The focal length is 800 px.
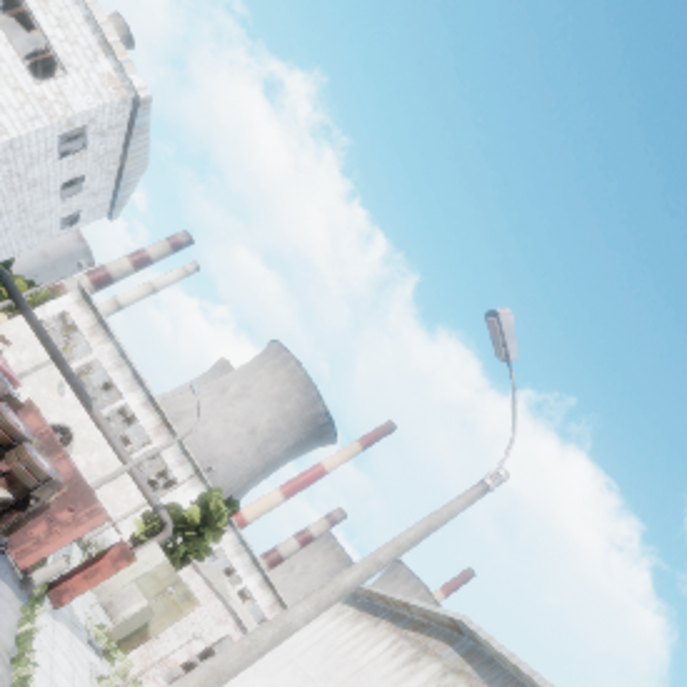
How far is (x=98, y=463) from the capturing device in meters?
66.5

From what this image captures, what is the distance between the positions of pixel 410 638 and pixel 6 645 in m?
9.73

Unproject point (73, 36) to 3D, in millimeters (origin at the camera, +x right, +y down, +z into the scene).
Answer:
(-7987, -9186, 28585)

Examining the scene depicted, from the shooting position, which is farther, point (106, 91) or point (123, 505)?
point (123, 505)

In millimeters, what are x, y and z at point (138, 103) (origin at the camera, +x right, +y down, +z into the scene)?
(-6331, -7503, 29352)

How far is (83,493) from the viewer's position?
28860 mm

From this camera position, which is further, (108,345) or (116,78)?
(108,345)

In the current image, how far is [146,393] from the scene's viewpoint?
223 feet

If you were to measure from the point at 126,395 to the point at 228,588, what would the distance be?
3182 cm

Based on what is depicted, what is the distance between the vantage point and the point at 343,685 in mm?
20520

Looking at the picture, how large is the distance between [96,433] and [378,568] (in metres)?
58.3

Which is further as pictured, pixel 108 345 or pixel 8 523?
pixel 108 345

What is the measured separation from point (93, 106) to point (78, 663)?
58.2 ft

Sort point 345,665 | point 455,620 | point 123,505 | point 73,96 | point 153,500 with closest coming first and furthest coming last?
point 455,620
point 345,665
point 73,96
point 153,500
point 123,505

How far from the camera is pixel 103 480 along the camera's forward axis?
147 feet

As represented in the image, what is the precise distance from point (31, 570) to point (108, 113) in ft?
51.3

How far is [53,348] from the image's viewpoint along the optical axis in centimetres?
4794

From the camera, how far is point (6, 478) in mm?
22810

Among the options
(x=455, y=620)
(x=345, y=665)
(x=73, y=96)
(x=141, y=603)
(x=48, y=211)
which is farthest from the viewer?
(x=141, y=603)

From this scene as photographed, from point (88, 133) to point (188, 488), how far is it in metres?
42.2

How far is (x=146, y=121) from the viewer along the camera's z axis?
31601 mm

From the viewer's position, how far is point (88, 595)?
40883 mm

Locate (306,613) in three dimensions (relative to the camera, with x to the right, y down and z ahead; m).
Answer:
(-0.51, 4.00, 11.53)
